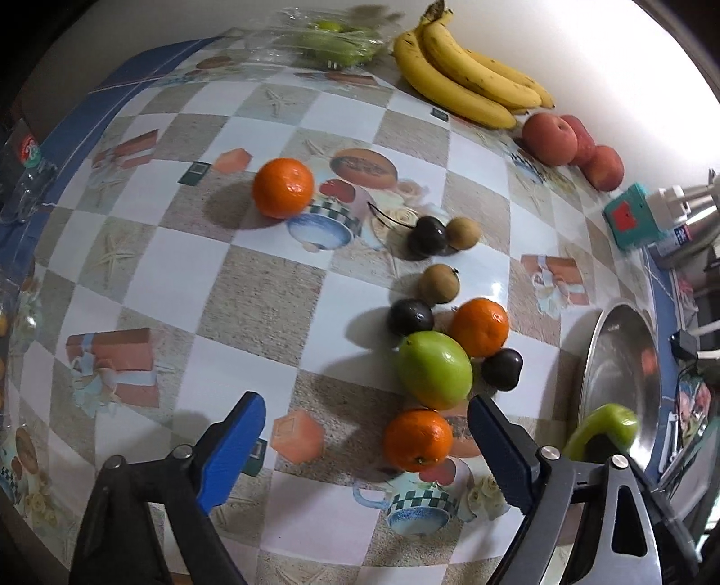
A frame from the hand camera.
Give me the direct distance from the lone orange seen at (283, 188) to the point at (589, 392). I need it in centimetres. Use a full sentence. A string stretched from the lone orange seen at (283, 188) to the point at (589, 392) would measure 30.7 cm.
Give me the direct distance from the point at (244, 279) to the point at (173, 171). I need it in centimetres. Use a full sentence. A string stretched from the point at (244, 279) to the point at (173, 171) would measure 12.6 cm.
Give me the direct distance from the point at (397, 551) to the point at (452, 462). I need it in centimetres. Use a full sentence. A string stretched from the point at (397, 551) to the point at (452, 462) would measure 7.3 cm.
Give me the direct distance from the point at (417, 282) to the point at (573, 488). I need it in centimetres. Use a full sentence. A string stretched from the point at (417, 282) to the point at (573, 488) would measure 15.1 cm.
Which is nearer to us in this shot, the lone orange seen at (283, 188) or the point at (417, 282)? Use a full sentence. Looking at the lone orange seen at (283, 188) and the point at (417, 282), the camera sits closer to the lone orange seen at (283, 188).
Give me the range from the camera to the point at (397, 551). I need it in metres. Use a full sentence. From the viewpoint of this photo, the point at (397, 551) is 0.134 m away.
